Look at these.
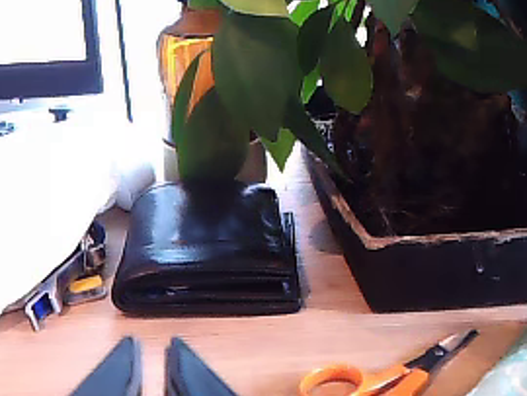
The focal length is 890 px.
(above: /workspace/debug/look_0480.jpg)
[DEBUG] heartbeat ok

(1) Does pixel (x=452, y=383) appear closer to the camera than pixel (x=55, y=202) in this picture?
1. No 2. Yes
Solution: 2. Yes
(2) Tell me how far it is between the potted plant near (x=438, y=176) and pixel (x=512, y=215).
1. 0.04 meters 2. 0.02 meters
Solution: 1. 0.04 meters
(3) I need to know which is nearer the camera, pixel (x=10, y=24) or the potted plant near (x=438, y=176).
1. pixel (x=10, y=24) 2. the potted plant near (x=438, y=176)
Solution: 1. pixel (x=10, y=24)
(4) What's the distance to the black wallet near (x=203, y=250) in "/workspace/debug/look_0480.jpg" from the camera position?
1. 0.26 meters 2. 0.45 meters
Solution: 2. 0.45 meters
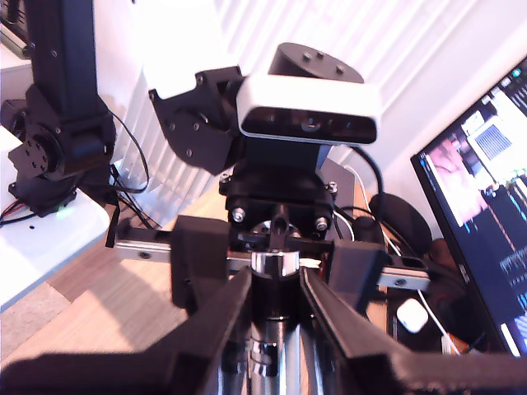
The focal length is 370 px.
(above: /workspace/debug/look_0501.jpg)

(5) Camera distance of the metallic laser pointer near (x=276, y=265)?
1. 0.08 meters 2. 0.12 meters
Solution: 2. 0.12 meters
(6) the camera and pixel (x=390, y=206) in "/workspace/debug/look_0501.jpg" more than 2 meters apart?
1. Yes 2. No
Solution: 2. No
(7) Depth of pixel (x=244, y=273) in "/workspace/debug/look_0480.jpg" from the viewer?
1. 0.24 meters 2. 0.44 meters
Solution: 2. 0.44 meters
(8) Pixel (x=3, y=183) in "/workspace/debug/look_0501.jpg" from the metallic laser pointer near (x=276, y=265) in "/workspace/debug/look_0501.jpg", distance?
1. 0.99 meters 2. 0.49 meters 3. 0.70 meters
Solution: 2. 0.49 meters
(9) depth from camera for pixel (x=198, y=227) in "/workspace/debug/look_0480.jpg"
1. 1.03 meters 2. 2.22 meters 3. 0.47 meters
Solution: 3. 0.47 meters
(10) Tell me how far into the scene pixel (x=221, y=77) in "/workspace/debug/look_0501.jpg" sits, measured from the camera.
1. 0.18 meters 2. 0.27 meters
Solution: 2. 0.27 meters
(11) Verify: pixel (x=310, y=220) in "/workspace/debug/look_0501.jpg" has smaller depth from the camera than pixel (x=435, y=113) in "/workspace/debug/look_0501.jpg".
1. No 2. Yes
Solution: 2. Yes
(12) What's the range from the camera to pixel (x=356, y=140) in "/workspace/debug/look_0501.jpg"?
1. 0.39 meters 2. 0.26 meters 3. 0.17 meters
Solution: 3. 0.17 meters
